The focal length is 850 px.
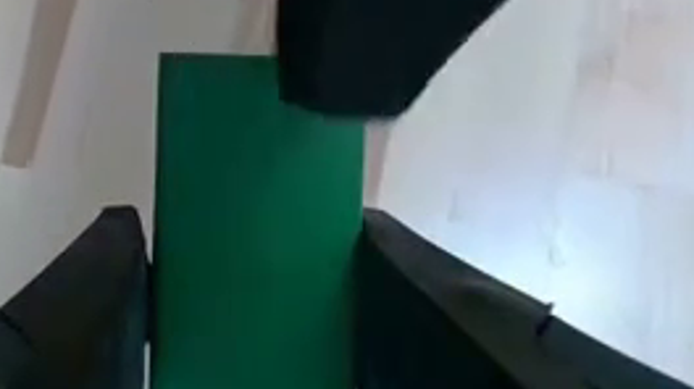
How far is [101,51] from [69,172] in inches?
1.34

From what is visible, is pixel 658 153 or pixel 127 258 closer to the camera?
pixel 127 258

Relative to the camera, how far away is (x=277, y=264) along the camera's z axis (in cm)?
9.8

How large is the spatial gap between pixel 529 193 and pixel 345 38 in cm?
16.8

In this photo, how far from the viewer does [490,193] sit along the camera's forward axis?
0.228 m

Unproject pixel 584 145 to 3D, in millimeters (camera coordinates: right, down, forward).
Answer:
(58, -13, 232)

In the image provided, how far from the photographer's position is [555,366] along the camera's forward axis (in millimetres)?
72

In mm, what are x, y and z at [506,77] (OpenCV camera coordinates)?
(40, -31, 232)

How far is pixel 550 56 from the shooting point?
0.234 m

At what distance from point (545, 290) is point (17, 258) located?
0.434 feet

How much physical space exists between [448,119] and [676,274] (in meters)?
0.065

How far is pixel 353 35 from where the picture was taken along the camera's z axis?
67mm

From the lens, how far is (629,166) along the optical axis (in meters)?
0.232

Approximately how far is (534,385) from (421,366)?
0.059 ft

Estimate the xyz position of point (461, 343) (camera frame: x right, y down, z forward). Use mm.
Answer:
(9, 12, 78)

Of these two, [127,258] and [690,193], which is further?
[690,193]

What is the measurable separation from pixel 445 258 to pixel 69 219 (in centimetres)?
14.6

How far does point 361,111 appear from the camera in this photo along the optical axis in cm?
7.3

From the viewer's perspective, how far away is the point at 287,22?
2.64 inches

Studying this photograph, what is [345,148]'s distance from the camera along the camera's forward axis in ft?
0.326
